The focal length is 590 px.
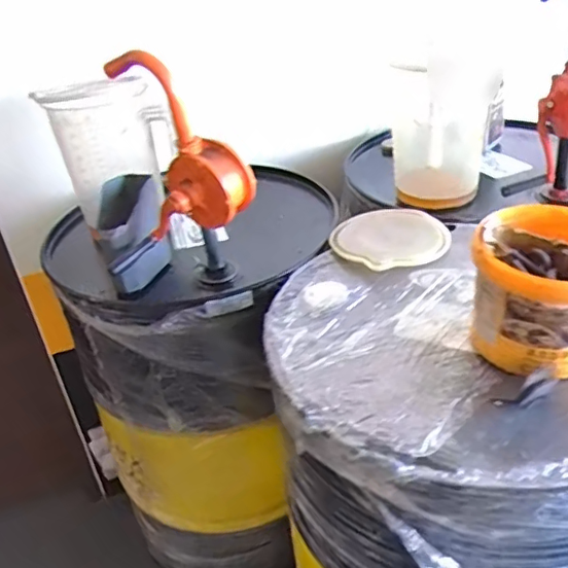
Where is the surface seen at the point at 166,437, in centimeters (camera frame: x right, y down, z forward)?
(-21.3, 27.9, 106.7)

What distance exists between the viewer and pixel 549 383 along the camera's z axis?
67.6 centimetres

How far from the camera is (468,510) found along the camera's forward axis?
0.609 m

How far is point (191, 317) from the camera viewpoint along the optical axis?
35.63 inches

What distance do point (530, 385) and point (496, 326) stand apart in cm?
8.1

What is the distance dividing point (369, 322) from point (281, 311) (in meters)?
0.130

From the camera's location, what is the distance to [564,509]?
599 millimetres

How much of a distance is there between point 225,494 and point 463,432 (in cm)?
63.6

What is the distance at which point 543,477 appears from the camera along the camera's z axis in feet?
1.952

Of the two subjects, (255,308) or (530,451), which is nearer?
(530,451)

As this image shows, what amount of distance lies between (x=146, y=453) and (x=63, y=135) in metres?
0.598

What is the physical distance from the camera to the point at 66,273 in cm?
107.4

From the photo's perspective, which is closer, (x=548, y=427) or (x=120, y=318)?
(x=548, y=427)

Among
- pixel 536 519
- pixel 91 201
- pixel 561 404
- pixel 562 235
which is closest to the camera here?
pixel 536 519

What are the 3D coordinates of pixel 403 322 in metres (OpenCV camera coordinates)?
(0.167, 0.054, 0.818)

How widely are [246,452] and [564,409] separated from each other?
0.588m

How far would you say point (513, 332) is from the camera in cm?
69.3

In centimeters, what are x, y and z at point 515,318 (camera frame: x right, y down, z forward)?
(26.7, 4.0, 68.1)

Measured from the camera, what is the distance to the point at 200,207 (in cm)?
83.0

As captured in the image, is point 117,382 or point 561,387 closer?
point 561,387

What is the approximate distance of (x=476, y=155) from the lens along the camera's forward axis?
3.553ft

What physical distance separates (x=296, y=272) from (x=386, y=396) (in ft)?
0.964

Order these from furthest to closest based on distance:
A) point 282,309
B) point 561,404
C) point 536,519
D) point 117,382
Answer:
point 117,382
point 282,309
point 561,404
point 536,519
